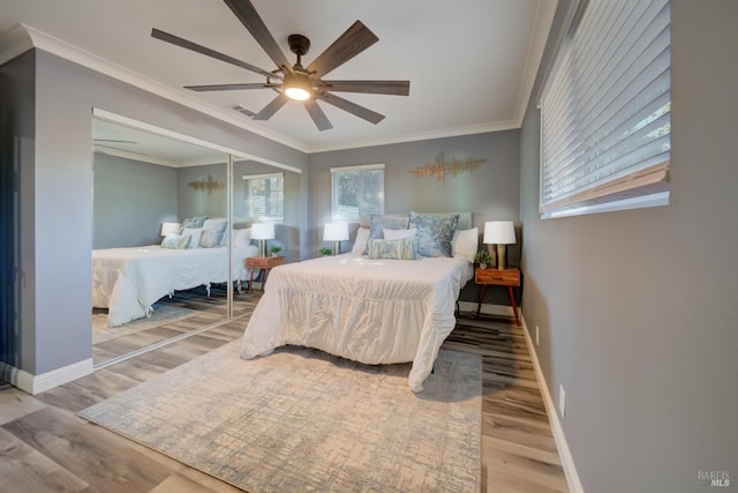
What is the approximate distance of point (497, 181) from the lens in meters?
3.87

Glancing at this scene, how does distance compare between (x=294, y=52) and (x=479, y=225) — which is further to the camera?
(x=479, y=225)

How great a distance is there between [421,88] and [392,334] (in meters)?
2.33

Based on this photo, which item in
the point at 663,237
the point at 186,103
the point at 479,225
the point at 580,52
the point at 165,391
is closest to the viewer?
the point at 663,237

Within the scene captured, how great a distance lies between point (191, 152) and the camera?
322cm

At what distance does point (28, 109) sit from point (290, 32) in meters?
1.91

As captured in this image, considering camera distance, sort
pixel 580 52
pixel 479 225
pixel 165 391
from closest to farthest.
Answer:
pixel 580 52 → pixel 165 391 → pixel 479 225

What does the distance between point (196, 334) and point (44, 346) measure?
1.17m

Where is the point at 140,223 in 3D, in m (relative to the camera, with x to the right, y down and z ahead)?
(-2.31, -0.23, 2.92)

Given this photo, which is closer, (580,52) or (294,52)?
(580,52)

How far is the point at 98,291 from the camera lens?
2.63m

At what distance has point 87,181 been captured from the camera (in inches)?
89.6

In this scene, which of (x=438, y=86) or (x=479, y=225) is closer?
(x=438, y=86)

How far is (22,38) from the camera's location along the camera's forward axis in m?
2.02

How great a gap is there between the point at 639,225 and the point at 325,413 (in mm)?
1764

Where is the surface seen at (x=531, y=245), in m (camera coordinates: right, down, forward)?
(1.55, -0.01, 2.77)

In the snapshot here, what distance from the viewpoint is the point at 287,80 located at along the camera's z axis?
200 cm

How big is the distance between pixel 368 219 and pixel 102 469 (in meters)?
3.66

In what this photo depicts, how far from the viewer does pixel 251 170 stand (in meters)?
4.00

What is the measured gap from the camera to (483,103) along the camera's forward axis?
3182 millimetres

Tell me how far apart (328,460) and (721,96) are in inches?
71.0

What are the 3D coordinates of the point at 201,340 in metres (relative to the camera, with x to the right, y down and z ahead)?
(-1.72, 0.96, 2.96)

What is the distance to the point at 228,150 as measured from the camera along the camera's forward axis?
11.6 feet
